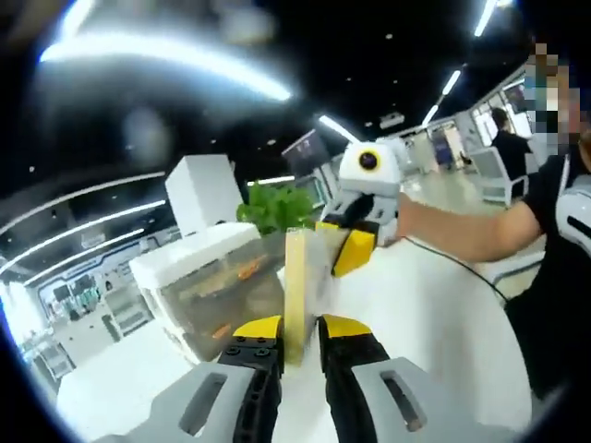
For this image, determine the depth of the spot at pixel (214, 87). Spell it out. one hundred eighty-nine centimetres
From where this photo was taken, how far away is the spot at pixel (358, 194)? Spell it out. twenty-one centimetres
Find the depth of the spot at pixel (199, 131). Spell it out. two hundred sixty-one centimetres
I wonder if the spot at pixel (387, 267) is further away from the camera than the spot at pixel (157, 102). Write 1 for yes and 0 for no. 0
